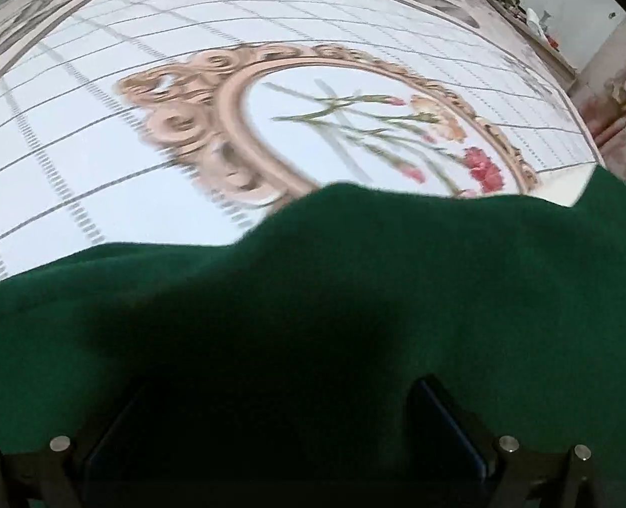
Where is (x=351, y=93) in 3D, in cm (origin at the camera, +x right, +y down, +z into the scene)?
(2.8, -11.2, 19.1)

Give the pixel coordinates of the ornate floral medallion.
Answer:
[332,114]

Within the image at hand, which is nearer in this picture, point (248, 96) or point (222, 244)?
point (222, 244)

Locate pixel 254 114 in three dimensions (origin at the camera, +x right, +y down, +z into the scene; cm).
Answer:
(-3.2, -8.2, 16.2)

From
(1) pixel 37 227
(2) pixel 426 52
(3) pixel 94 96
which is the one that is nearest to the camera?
(1) pixel 37 227

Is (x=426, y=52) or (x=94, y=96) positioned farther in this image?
(x=426, y=52)

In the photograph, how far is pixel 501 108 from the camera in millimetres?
262

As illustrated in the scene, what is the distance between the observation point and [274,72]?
0.185m

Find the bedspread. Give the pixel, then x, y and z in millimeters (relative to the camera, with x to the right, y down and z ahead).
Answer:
(56, 174), at (-139, -50, 121)

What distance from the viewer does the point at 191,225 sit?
12.8 centimetres

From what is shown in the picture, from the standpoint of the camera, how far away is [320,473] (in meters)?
0.088

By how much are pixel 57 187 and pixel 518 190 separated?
0.310m

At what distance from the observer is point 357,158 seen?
6.48 inches

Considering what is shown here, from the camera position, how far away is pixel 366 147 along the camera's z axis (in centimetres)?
17.0

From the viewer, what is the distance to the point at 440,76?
0.811 ft

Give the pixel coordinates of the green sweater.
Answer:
[332,299]

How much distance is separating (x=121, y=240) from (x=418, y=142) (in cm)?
18.0

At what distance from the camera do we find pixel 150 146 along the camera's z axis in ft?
0.457

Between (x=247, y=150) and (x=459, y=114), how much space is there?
0.187 m

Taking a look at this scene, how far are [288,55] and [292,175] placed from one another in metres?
0.124
